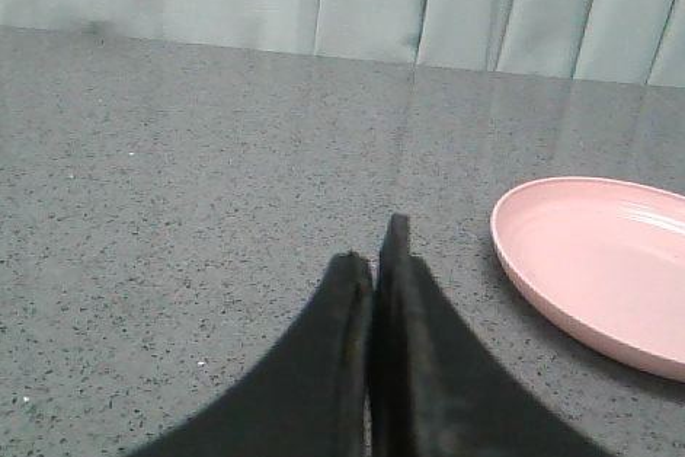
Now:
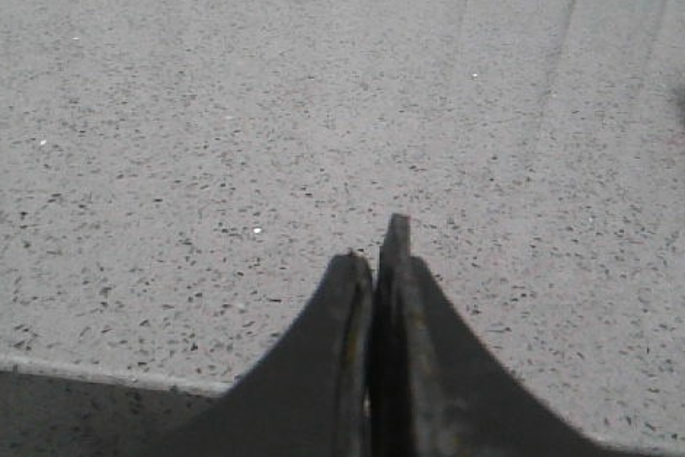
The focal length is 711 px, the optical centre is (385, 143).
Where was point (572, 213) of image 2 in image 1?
hidden
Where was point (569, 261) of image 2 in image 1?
out of view
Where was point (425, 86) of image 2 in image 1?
[250, 272]
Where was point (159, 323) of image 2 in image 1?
out of view
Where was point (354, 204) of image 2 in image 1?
hidden
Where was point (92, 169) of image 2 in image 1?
out of view
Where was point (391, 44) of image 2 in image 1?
[220, 217]
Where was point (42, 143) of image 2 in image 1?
out of view
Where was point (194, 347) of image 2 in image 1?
out of view
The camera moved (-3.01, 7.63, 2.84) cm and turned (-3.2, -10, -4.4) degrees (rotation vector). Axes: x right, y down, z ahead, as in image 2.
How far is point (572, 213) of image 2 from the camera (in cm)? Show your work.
Match in image 1: hidden, so can't triangulate
Depth by eye ≈ 28.4 cm
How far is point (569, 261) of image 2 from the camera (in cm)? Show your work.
Match in image 1: out of view, so can't triangulate
Depth by eye ≈ 25.5 cm
